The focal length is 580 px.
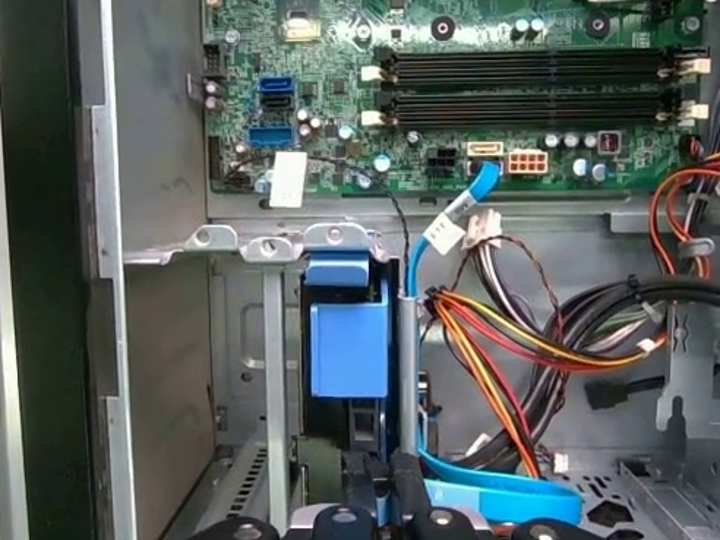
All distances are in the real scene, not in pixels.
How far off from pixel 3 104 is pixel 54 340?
60 mm

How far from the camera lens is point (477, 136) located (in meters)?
0.29

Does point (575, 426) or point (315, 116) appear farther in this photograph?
point (575, 426)

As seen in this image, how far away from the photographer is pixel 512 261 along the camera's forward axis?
30.3cm

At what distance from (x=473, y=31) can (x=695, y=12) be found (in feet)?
0.35

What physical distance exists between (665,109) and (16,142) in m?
0.27

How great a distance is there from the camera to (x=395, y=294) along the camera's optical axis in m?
0.17

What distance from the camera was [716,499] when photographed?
0.913ft

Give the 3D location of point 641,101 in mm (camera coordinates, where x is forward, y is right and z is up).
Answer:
(277, 135, 81)

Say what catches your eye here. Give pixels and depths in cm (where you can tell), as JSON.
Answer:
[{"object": "cables", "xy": [521, 351]}, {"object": "disk", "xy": [349, 337], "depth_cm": 15.8}]

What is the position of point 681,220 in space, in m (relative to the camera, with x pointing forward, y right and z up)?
(0.284, 0.156, 0.024)

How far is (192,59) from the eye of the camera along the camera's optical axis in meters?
0.28

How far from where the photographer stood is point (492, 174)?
246 millimetres

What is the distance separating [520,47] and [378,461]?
0.702ft

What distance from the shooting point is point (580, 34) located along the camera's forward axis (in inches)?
11.01

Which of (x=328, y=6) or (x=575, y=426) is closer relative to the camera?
(x=328, y=6)

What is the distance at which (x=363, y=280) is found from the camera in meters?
0.15

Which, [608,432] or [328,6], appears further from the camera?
[608,432]
